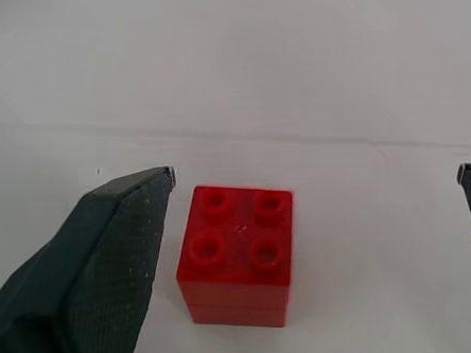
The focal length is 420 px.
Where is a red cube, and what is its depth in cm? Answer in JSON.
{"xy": [239, 254], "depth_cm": 12.0}
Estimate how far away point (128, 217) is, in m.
0.07
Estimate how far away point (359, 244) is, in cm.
14.7
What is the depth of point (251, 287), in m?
0.12
